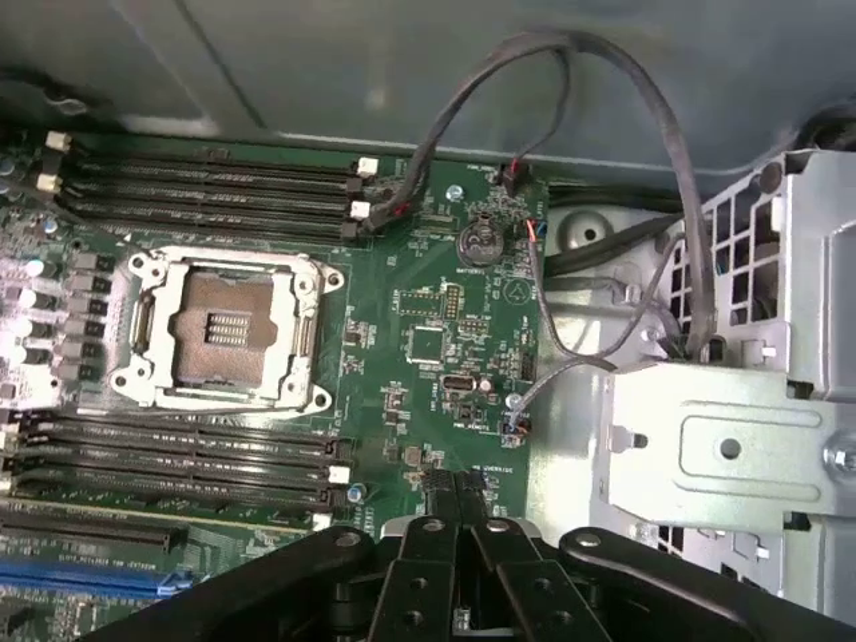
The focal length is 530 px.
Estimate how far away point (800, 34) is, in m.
0.152
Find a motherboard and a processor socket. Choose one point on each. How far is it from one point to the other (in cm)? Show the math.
Motherboard: at (238, 375), depth ~ 24.1 cm
Processor socket: at (224, 331), depth ~ 24.4 cm
Gap across the image ~ 2.2 cm
Depth gap = 24.4 - 24.1 = 0.3 cm
Straight-line distance = sqrt(gap across the image**2 + depth gap**2) = sqrt(2.2**2 + 0.3**2) = 2.2 cm
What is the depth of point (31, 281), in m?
0.249
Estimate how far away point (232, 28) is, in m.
0.174
